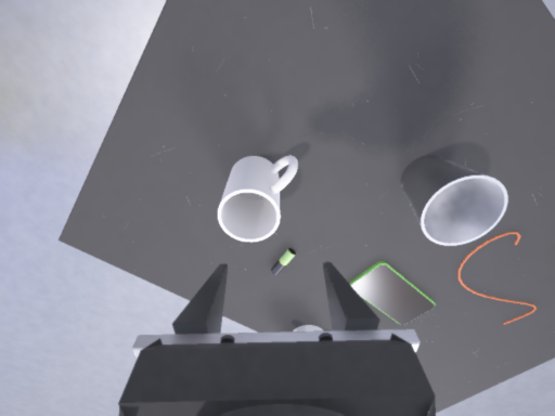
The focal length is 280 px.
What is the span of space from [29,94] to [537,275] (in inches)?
55.42

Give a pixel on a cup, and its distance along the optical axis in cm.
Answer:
[455,204], 35.1 cm

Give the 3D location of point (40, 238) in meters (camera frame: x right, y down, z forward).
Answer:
(-1.027, 0.134, 1.216)

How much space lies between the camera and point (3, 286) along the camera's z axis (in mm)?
1361

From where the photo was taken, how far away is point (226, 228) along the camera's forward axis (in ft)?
0.994

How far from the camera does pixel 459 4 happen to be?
0.279m

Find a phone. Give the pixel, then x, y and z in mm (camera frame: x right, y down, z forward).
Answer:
[391, 293], at (195, 145, 477)

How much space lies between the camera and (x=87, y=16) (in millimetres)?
809

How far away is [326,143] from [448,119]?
14.6 cm

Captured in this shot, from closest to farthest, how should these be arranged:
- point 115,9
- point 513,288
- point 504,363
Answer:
point 513,288 < point 504,363 < point 115,9

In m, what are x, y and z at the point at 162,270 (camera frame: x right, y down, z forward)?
(-0.189, 0.102, 0.458)

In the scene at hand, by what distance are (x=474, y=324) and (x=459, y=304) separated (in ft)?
0.238

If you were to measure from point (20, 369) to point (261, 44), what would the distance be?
2.428m

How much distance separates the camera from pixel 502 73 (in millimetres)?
311

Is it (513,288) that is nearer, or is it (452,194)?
(452,194)

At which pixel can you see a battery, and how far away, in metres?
(283, 261), 0.432 metres

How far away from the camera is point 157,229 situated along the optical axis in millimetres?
416

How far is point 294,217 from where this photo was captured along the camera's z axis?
40.7cm

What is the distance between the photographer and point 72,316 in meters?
1.479

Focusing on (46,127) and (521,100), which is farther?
(46,127)

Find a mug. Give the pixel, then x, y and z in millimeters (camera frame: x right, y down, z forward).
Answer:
(254,208), at (-31, 1, 367)
